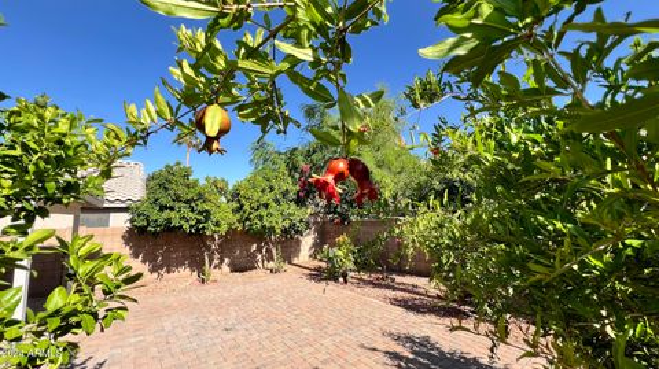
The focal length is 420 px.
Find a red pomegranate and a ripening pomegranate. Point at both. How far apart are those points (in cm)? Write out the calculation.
Red pomegranate: pixel (363, 181), depth ≈ 50.9 cm
Ripening pomegranate: pixel (213, 126), depth ≈ 47.3 cm
Difference in the image plane ≈ 18.4 cm
Depth difference = 50.9 − 47.3 = 3.6 cm
Distance = √(difference in the image plane² + depth difference²) = √(18.4² + 3.6²) = 18.7 cm
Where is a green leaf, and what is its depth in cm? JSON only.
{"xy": [449, 47], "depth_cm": 38.2}
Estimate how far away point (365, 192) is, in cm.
51.3
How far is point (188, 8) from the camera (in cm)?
41.8
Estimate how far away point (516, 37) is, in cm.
37.2
